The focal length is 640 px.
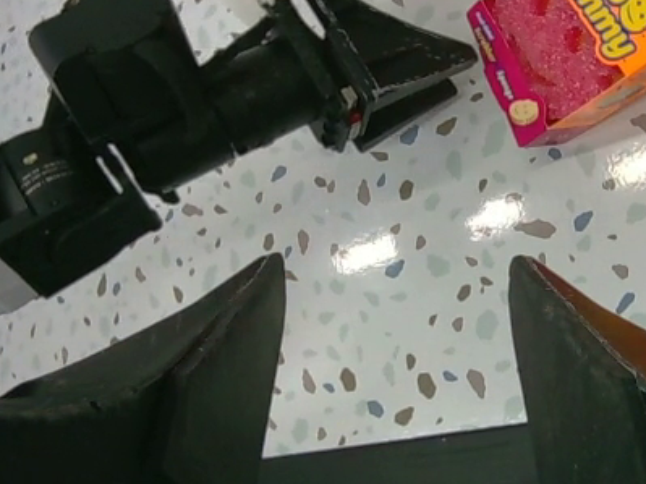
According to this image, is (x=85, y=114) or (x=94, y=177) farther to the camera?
(x=94, y=177)

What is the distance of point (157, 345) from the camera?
0.10 metres

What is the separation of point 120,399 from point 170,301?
1.944 feet

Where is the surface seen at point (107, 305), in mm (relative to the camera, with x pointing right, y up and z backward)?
(-226, -66, -713)

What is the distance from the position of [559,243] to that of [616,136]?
3.09 inches

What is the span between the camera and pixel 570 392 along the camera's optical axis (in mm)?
94

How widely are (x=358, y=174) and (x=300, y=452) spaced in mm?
232

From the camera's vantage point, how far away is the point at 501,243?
435 millimetres

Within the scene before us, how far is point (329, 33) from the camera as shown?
357 millimetres

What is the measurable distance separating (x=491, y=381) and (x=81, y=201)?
283 mm

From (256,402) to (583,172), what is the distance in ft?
1.11

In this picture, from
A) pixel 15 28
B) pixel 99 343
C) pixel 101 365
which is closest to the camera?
pixel 101 365

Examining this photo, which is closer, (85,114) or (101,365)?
(101,365)

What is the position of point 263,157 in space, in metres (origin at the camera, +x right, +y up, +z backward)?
(-0.053, 0.076, -0.580)

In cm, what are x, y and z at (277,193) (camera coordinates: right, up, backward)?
(-3.9, 4.3, -56.8)

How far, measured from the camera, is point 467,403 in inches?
17.60

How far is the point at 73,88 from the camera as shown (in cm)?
30.5

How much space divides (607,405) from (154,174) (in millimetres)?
317

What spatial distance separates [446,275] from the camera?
1.511 feet

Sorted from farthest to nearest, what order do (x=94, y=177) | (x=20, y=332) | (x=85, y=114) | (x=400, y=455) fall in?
(x=20, y=332), (x=400, y=455), (x=94, y=177), (x=85, y=114)

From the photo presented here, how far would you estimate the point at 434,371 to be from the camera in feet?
1.52

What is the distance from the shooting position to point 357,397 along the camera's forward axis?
0.51 metres
